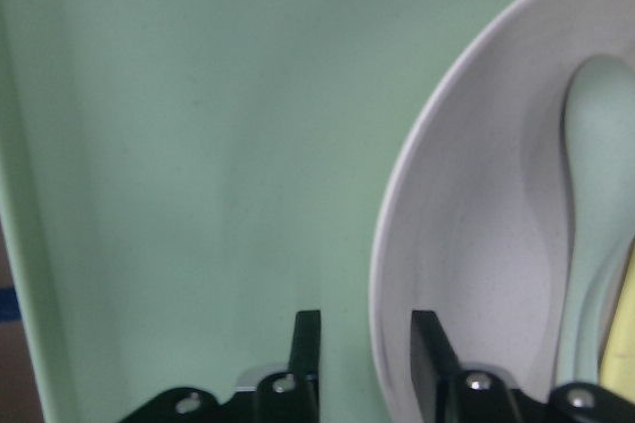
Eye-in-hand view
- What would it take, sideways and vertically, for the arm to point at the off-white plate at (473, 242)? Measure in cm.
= 3.9 right, 2.3 up
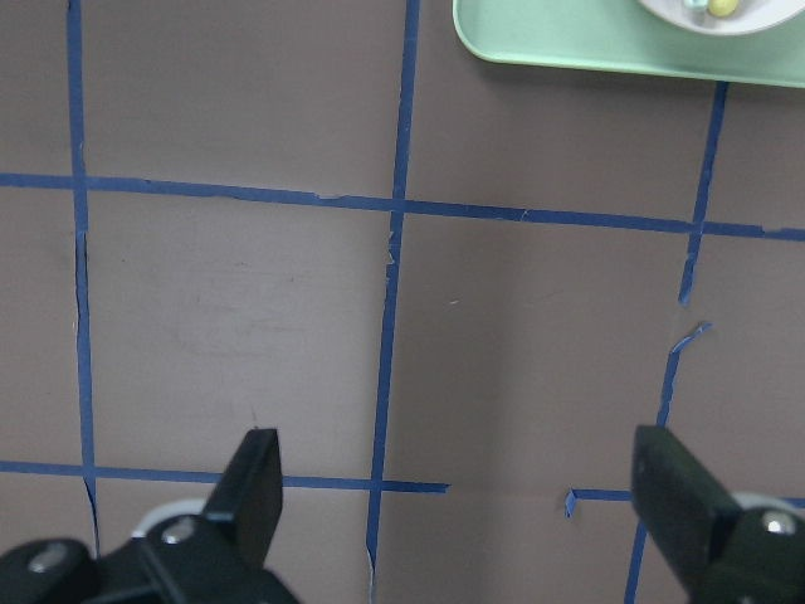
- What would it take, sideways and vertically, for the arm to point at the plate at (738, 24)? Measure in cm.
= 22.0 right, 18.0 up
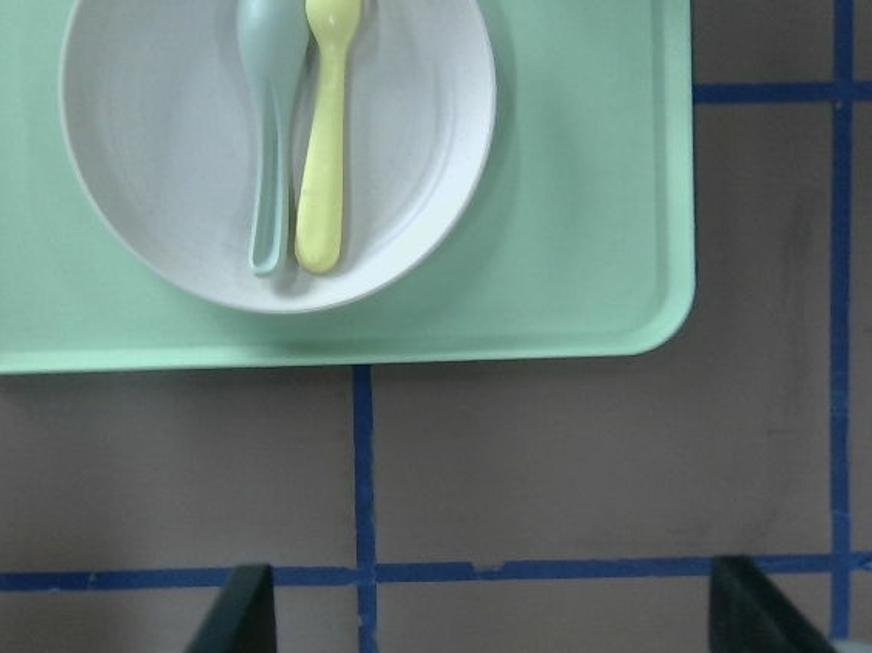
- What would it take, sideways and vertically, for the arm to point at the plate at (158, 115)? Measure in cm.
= 14.9 left, 13.7 up
